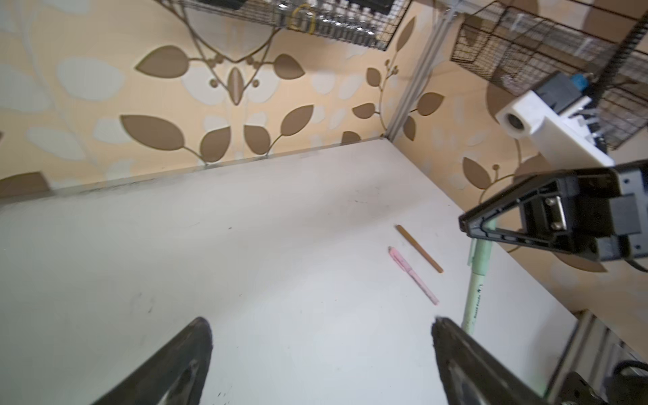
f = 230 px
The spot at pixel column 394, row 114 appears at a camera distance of 86 cm.
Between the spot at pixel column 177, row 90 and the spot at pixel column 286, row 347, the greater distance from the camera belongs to the spot at pixel column 177, row 90.
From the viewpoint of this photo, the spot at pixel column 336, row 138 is 78 cm away.
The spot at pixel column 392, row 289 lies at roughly 46 cm from the camera.
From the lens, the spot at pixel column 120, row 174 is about 49 cm away.
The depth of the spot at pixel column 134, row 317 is 33 cm.
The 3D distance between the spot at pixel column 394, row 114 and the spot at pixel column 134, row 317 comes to 89 cm.
